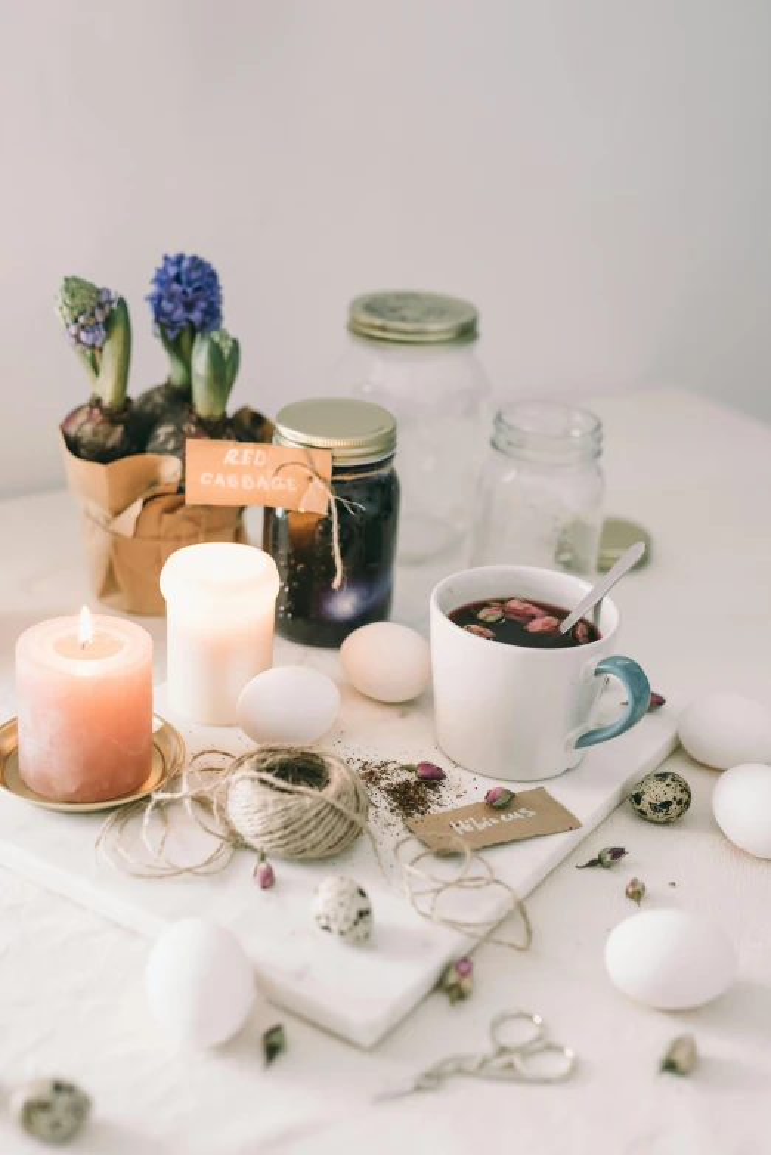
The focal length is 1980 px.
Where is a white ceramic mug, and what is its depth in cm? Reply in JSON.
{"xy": [523, 680], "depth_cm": 95.6}
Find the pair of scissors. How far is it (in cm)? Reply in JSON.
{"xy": [502, 1056], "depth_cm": 82.0}
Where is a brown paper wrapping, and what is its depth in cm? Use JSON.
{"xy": [139, 525], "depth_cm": 110.4}
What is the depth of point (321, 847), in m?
0.904
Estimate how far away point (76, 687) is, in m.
0.905
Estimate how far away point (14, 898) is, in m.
0.893
